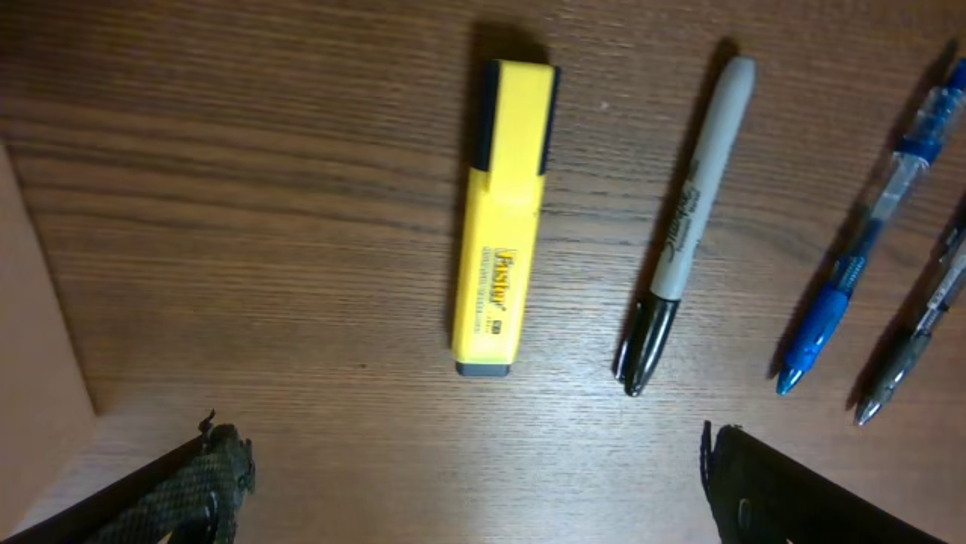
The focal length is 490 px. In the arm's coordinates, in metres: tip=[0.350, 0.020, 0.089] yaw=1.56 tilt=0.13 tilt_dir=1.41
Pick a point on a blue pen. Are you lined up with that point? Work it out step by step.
Blue pen: pixel (921, 145)
Spot straight below the gripper: (445, 249)
Error right in the image ≈ 0.176 m
Error up in the image ≈ 0.037 m
Image right, in the arm's axes = (cos(yaw), sin(yaw)) = (cos(1.56), sin(1.56)) = (0.011, 1.000)
Image up, in the arm's axes = (-sin(yaw), cos(yaw)) = (-1.000, 0.011)
Move = error right × image right + error up × image up = 0.176 × (0.011, 1.000) + 0.037 × (-1.000, 0.011) = (-0.035, 0.176) m
Goal = tip + move = (0.350, 0.020) + (-0.035, 0.176) = (0.315, 0.196) m
Length of the move = √((-0.035)² + 0.176²) = 0.179 m
Lined up (within 0.02 m)? 0.179 ≥ 0.02, so no
